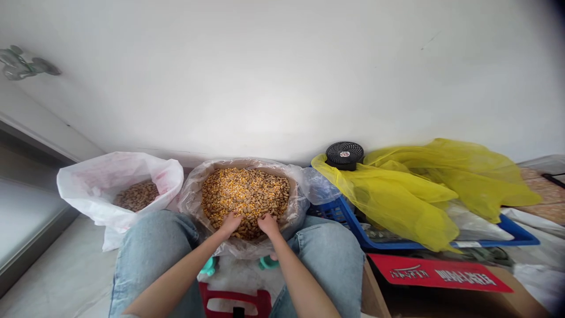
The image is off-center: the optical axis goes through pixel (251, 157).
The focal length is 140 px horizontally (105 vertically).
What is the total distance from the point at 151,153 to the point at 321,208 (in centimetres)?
89.7

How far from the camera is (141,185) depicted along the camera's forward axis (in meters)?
0.783

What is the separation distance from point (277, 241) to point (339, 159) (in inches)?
20.20

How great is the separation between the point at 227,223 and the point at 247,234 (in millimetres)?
194

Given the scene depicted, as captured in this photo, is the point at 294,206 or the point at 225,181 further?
the point at 225,181

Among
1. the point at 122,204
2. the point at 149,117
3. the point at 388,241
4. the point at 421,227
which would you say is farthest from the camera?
the point at 122,204

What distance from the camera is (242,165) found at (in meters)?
0.751

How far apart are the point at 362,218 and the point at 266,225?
445mm

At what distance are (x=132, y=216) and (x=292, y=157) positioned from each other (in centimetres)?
69.2

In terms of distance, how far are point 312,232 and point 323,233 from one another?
36mm

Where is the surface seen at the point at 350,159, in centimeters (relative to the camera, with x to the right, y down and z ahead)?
(44.7, 1.2, 63.0)

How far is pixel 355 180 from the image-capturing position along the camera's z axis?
0.555 metres

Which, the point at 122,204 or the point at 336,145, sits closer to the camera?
the point at 336,145

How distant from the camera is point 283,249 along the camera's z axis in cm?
35.0

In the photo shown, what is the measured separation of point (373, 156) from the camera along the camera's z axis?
640 mm

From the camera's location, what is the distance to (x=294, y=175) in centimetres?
63.8

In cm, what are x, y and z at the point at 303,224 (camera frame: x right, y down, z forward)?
(20.0, 34.8, 54.3)

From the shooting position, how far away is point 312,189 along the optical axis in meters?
0.574

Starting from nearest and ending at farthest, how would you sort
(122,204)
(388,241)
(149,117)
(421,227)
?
(421,227) < (388,241) < (149,117) < (122,204)

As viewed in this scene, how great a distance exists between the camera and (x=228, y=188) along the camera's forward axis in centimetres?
64.8

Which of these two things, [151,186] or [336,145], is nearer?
[336,145]

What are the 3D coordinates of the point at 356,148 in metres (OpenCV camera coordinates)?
(0.454, -0.052, 0.603)

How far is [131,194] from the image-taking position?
2.458 feet
